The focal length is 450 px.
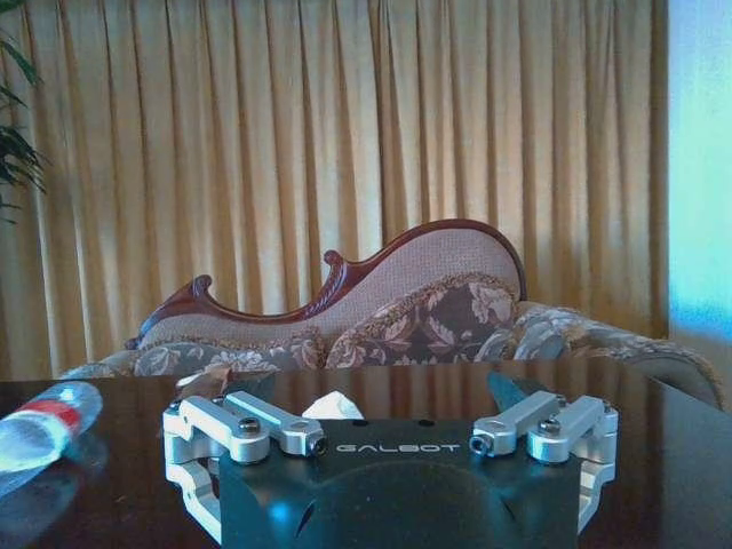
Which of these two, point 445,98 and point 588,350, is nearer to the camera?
point 588,350

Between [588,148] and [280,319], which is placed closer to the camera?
[280,319]

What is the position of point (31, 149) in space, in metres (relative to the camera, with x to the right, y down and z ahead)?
(-1.479, -0.572, 1.987)

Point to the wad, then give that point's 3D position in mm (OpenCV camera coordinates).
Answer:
[333,405], at (-27, 126, 437)

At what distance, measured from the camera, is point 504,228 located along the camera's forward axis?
246.4cm

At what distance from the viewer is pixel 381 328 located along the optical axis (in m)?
1.657

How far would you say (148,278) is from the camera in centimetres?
246.8

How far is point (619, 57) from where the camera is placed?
2408 millimetres

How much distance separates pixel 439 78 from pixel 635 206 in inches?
50.56

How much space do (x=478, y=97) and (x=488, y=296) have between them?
1.320 meters

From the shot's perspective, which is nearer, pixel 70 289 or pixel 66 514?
pixel 66 514

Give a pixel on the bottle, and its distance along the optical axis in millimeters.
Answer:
(40, 427), 423 millimeters

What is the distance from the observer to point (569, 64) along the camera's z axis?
2403 mm

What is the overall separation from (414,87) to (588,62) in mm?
952

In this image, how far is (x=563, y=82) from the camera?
7.921ft

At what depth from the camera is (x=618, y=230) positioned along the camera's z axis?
247.2 cm

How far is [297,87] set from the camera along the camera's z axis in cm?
237.3

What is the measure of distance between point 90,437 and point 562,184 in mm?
2519

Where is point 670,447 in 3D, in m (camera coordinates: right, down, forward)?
(0.297, 0.165, 0.424)
